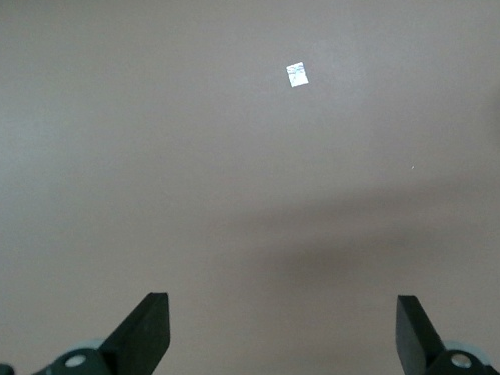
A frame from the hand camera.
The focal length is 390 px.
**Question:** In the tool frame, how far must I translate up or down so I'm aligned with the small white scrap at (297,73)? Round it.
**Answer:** 15 centimeters up.

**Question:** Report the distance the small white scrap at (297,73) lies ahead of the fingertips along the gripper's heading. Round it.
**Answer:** 40 centimeters.

